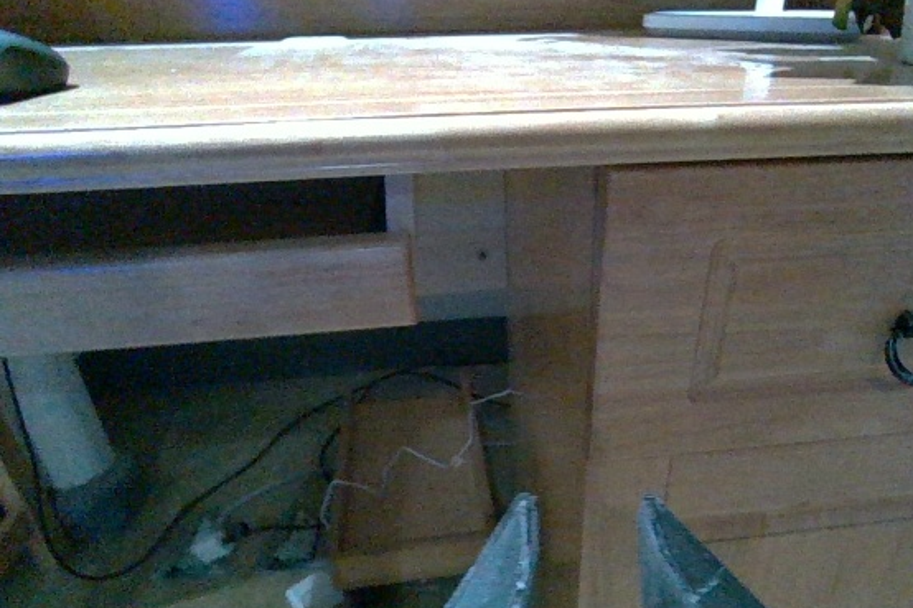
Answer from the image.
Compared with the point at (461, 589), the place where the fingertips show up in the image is higher.
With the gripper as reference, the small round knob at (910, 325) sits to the right.
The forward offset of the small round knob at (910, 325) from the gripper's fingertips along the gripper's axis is 0.29 m.
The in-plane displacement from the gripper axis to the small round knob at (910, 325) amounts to 0.23 m to the right and 0.10 m down.
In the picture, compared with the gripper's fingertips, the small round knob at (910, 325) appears higher.
